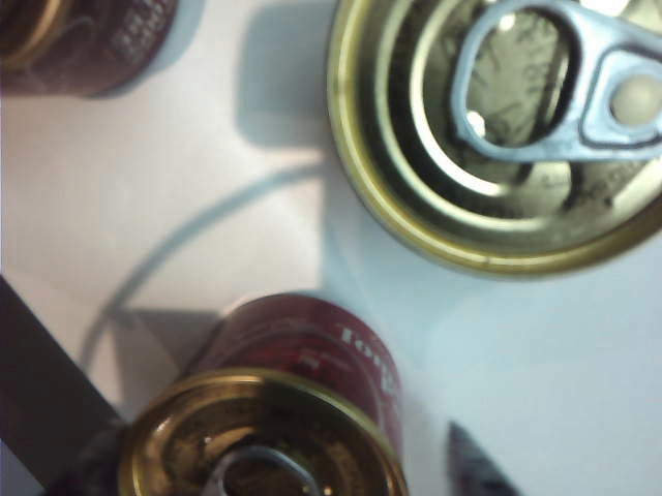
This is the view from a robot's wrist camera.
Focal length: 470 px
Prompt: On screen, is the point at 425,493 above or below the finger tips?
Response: below

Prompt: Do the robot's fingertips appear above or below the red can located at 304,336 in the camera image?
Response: below

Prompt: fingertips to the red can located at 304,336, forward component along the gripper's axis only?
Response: around 0.4 in

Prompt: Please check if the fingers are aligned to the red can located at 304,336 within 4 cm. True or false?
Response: true

